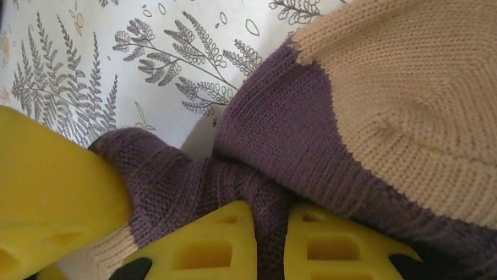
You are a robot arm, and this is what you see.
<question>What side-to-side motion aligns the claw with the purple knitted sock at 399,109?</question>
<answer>26 mm to the right</answer>
